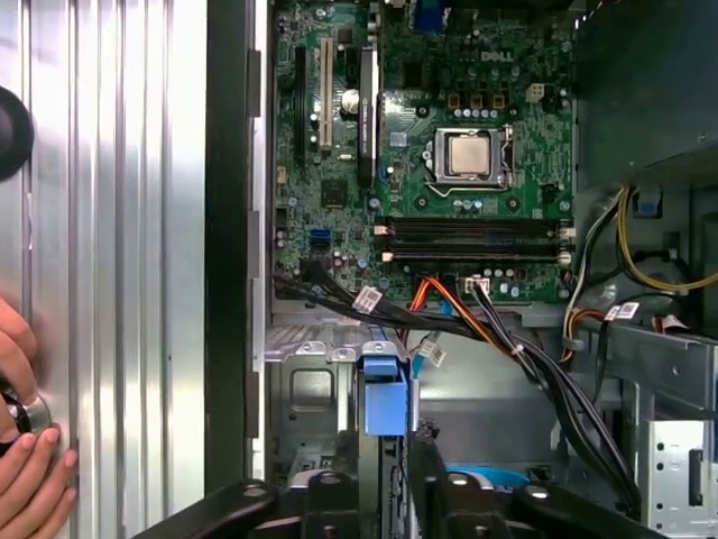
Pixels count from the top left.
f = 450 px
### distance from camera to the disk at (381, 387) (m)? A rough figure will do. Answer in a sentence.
From where the picture was taken, the disk at (381, 387) is about 0.22 meters away.

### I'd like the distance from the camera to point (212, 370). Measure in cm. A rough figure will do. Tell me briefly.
Looking through the camera, point (212, 370) is about 20 centimeters away.

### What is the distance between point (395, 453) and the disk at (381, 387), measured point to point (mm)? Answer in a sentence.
In the real scene, point (395, 453) and the disk at (381, 387) are separated by 36 millimeters, point to point.

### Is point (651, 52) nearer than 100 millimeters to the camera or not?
no

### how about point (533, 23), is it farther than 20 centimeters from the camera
yes

